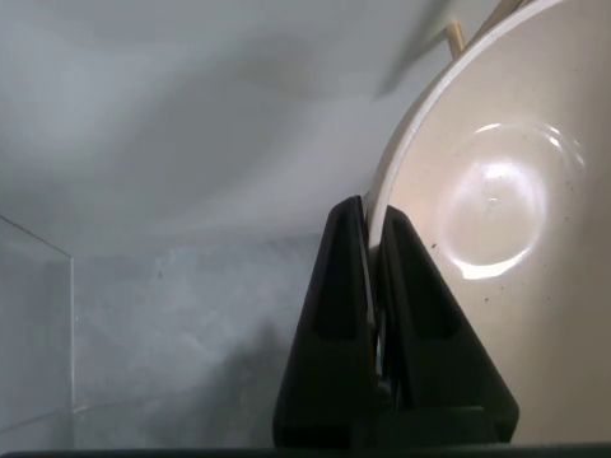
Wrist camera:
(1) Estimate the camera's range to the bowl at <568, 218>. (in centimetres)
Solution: 16.0 cm
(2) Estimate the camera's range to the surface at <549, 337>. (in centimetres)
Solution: 15.7 cm
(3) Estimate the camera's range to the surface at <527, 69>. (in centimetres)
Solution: 12.7 cm
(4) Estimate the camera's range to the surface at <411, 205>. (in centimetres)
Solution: 14.1 cm
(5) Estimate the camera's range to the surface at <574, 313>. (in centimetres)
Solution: 15.8 cm
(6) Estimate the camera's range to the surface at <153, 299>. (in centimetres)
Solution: 69.2 cm
